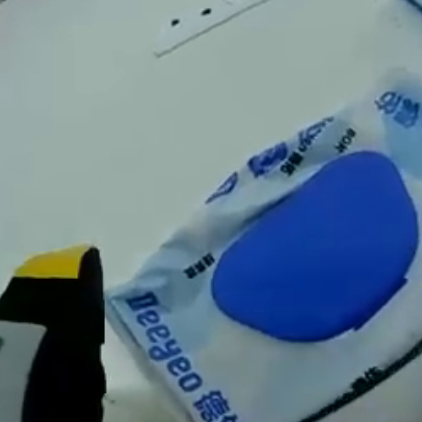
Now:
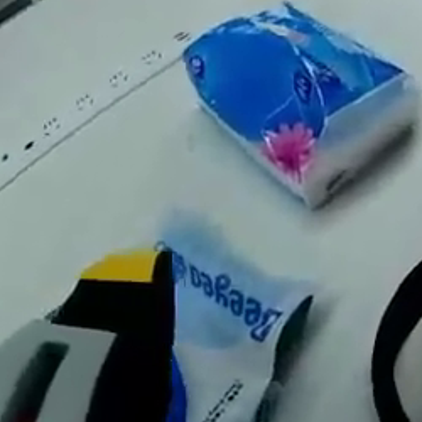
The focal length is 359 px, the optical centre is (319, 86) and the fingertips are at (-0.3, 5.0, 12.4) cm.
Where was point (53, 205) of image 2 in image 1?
[244, 64]
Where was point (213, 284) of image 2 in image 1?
out of view
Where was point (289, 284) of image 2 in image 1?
out of view
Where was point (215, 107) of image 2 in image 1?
out of view
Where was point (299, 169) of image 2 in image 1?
out of view
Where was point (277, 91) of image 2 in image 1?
out of view
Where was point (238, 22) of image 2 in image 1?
out of view
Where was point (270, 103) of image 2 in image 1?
out of view
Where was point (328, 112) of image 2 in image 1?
out of view
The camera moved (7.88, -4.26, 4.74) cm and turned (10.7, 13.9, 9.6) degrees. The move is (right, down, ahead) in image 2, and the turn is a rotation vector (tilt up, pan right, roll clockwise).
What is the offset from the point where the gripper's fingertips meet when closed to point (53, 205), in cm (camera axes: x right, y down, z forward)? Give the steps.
Same point in image 1: (244, 64)
Lens distortion: too large to triangulate
Depth by eye ≈ 20.1 cm
Right of the camera ≈ -19.8 cm
Down from the camera ≈ 8.8 cm
From the fingertips = (right, down, depth) − fingertips = (-19.8, 8.8, 20.1) − (-0.3, 5.0, 12.4) = (-19.5, 3.8, 7.7) cm
Between the fingers? no
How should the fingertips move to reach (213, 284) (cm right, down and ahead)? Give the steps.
Same point in image 1: out of view, so can't triangulate
Depth by eye ≈ 14.1 cm
Right of the camera ≈ -4.9 cm
Down from the camera ≈ 9.1 cm
From the fingertips = (right, down, depth) − fingertips = (-4.9, 9.1, 14.1) − (-0.3, 5.0, 12.4) = (-4.6, 4.1, 1.7) cm
Between the fingers? no
